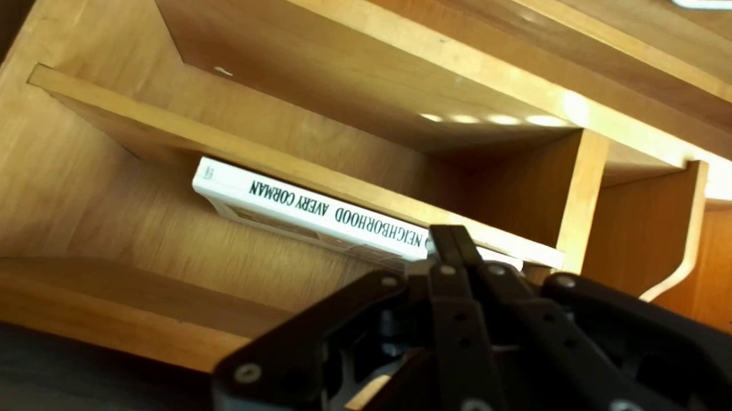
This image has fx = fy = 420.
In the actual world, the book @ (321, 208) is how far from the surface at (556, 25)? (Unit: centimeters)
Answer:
29.5 cm.
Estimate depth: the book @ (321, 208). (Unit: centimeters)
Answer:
21.5 cm.
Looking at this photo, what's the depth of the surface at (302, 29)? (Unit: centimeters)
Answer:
23.1 cm.
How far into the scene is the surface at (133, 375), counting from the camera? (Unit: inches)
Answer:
8.4 in.
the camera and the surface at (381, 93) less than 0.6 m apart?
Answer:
Yes.
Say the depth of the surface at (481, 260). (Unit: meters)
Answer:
0.136 m.
